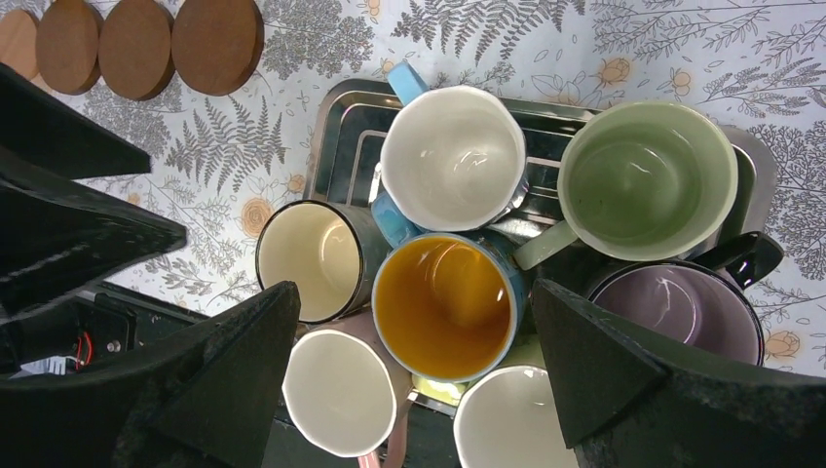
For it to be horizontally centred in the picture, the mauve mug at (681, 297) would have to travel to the left.
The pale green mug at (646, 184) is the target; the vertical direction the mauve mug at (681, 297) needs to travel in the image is up.
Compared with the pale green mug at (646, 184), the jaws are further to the left in the image.
